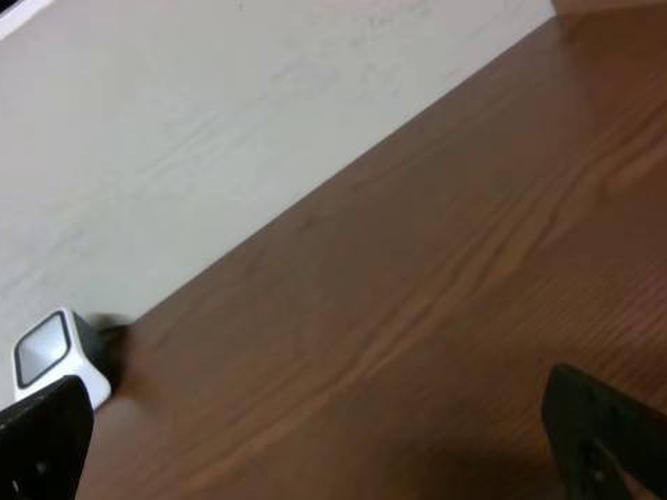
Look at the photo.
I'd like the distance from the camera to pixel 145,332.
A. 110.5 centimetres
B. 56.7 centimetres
B

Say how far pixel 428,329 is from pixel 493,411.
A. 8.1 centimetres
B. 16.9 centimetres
A

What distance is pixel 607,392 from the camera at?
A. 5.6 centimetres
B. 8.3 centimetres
B

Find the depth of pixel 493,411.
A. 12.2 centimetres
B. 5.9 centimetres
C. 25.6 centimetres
C

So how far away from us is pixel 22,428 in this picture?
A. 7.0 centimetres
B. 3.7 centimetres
A

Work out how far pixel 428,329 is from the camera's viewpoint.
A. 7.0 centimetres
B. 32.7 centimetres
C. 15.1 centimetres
B

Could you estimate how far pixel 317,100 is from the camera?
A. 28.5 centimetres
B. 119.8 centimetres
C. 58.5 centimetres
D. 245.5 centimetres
C

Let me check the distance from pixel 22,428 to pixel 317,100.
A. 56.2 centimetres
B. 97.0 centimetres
A

